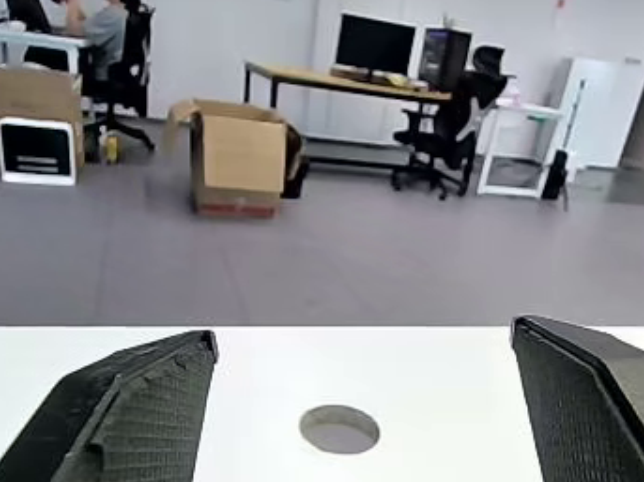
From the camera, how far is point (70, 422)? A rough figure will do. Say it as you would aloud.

six centimetres

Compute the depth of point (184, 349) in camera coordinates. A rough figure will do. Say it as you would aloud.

nine centimetres

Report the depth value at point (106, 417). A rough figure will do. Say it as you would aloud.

six centimetres

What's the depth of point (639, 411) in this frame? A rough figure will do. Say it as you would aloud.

six centimetres

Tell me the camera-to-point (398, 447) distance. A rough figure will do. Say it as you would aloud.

thirty-six centimetres

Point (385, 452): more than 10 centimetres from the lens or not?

yes

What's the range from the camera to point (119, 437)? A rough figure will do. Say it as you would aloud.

six centimetres

